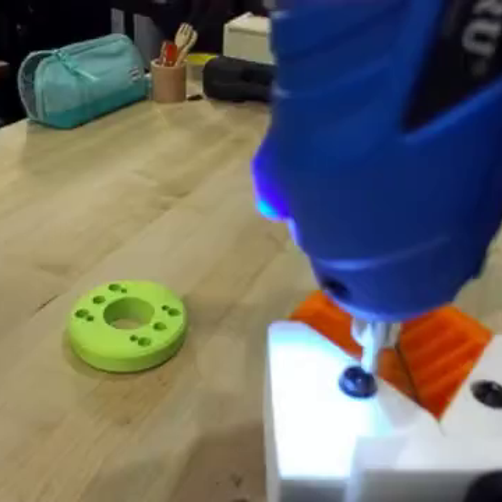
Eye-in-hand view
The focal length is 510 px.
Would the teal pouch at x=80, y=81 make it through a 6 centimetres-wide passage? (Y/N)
N
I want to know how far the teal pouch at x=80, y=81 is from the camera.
about 72 centimetres
